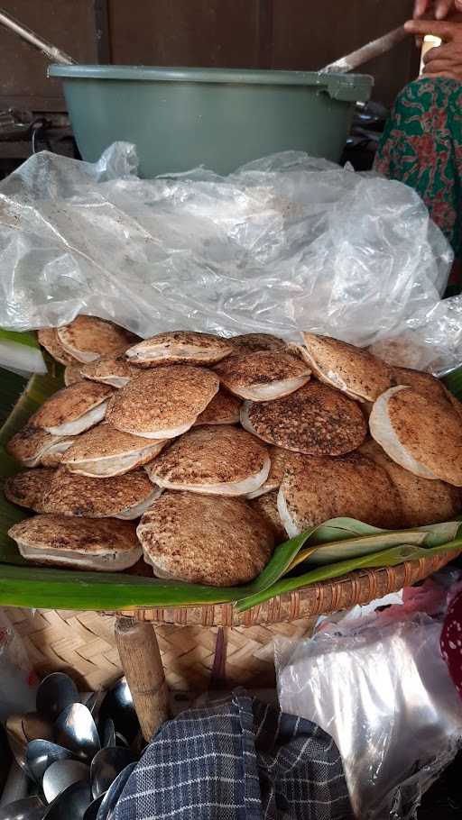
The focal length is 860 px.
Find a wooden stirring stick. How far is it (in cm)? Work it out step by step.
Pixel: (367, 52)
Opposite edges: (323, 71), (406, 31)
Apparent size = sqrt((406 - 323)^2 + (71 - 31)^2) = 92 px
True size: about 11.2 cm
Depth = focal length * true size / apparent size = 860 * 11.2 / 92 = 104.7 cm
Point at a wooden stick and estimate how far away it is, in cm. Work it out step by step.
Pixel: (143, 672)
Opposite edges: (131, 618), (156, 730)
Apparent size = sqrt((156 - 131)^2 + (730 - 618)^2) = 115 px
True size: about 10.2 cm
Depth = focal length * true size / apparent size = 860 * 10.2 / 115 = 76.3 cm
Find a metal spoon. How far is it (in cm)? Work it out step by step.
Pixel: (120, 710)
Opposite edges: (114, 685), (131, 742)
Apparent size = sqrt((131 - 114)^2 + (742 - 685)^2) = 59 px
True size: about 6.3 cm
Depth = focal length * true size / apparent size = 860 * 6.3 / 59 = 91.8 cm
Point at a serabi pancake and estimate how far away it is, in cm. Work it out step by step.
Pixel: (205, 539)
Opposite edges: (138, 530), (272, 550)
Apparent size = sqrt((272 - 138)^2 + (550 - 530)^2) = 135 px
True size: about 10.5 cm
Depth = focal length * true size / apparent size = 860 * 10.5 / 135 = 66.9 cm
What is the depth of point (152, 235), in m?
0.931
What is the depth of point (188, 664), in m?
0.901
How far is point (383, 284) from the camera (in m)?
0.908
